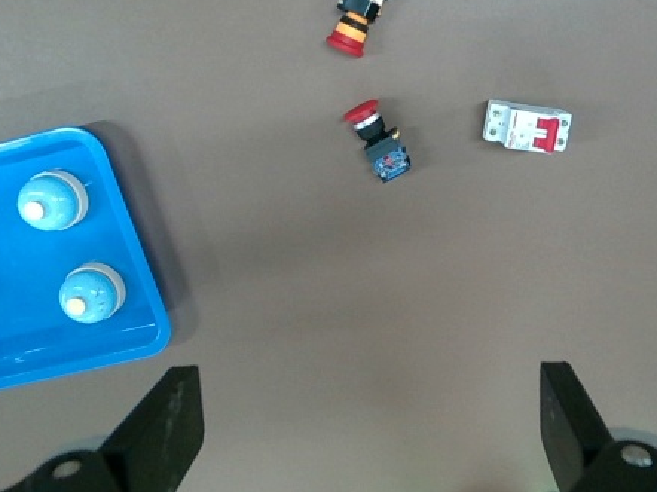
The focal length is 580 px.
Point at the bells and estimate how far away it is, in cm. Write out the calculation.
Location: (49, 199)
Opposite edges: (52, 171), (52, 231)
Span in pixels = 231 - 171 = 60 px
True span ~ 6.1 cm
Depth = focal length * true span / span in pixels = 580 * 6.1 / 60 = 59.0 cm
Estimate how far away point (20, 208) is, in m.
0.579
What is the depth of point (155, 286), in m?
0.608
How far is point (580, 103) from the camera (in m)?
0.574
